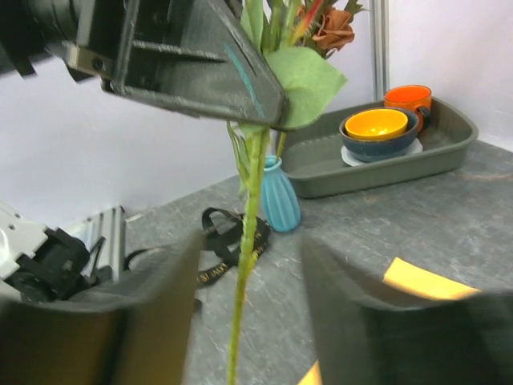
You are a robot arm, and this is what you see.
[request] Should someone behind the camera, looking the same way, grab the rust rose at 335,32 with their right or left hand to avoid reaching across their body?
[reply] right
[request] Relative to the gripper in the camera image, which side does the vase leave unoccupied, right or left?
[reply] left
[request] Turning the picture 90 degrees anticlockwise into portrait, which half would hold the rust rose at 335,32, the top or bottom?
[reply] top
[request] Annotating this image, I draw a line starting at the vase and ending at the gripper. Does it head left or right?
[reply] left
[request] If the gripper ignored the item closer to the image's top edge, which of the rust rose at 335,32 or the vase would it pick?
[reply] the vase
